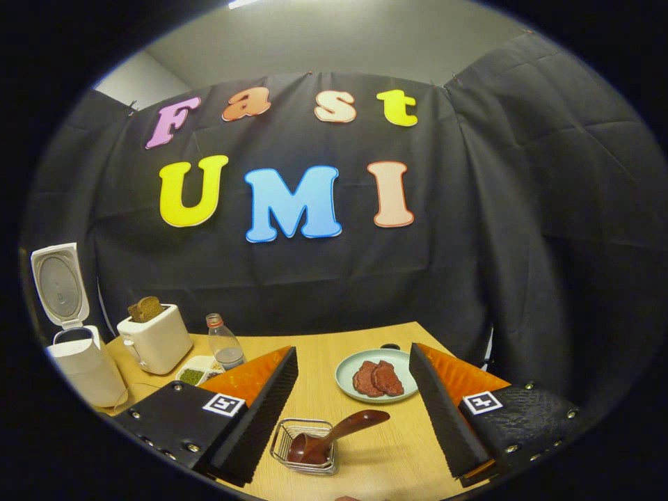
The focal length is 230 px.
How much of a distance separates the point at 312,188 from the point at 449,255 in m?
0.584

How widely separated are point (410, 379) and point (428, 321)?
17.64 inches

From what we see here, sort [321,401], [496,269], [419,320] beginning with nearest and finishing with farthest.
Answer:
[321,401] < [496,269] < [419,320]

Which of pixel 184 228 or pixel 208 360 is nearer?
pixel 208 360

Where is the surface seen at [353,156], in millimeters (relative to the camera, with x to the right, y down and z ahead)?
(68, -413, 805)

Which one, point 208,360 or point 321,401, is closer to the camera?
point 321,401

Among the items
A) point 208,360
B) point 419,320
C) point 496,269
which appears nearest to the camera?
point 208,360

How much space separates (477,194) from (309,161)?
2.257 feet

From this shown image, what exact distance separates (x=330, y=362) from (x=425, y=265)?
0.525 metres

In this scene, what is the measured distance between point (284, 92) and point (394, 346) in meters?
1.235

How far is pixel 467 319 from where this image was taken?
0.718 m

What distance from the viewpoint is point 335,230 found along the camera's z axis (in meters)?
0.792

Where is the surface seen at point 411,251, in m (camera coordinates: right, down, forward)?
(0.284, 0.004, 0.795)

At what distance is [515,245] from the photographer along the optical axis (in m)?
0.607

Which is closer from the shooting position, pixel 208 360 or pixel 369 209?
pixel 208 360

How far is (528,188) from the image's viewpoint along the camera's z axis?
542mm

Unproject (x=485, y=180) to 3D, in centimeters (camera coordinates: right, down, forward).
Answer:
(61.9, -33.6, 73.6)

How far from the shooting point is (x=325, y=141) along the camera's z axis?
80.1 cm

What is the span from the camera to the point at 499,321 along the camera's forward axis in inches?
23.30

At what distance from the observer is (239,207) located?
0.771 m

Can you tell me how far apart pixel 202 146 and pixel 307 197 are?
560 millimetres

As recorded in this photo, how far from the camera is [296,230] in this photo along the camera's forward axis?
78.5cm

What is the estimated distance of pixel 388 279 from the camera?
0.791 metres
